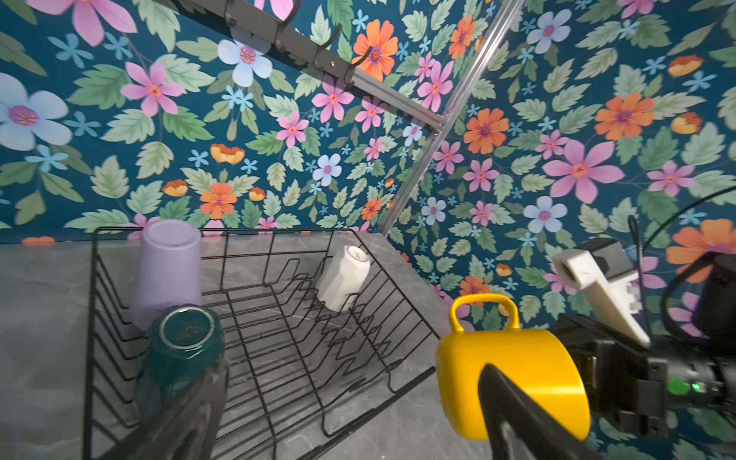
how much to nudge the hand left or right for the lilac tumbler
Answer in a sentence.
That's 8.9 inches left.
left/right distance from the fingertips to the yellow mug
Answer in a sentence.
I'd say 5.7 inches right.
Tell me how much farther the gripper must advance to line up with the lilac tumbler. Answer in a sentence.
I'd say 7.9 inches.
